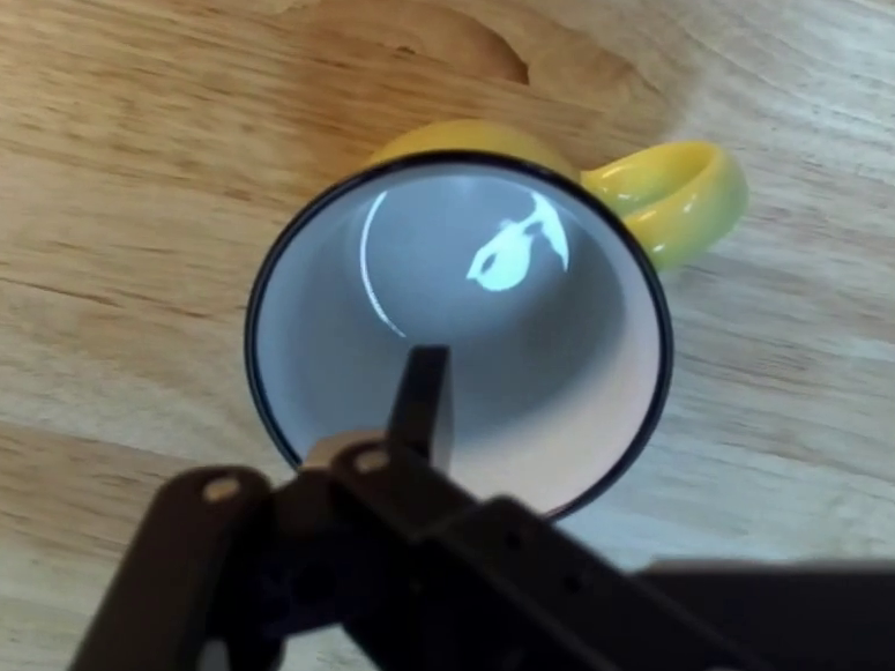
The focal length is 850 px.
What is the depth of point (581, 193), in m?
0.178
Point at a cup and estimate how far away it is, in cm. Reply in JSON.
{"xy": [480, 251], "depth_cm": 26.4}
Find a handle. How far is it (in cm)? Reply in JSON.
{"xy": [676, 216], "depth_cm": 19.8}
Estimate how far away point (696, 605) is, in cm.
8.9
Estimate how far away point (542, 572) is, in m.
0.086
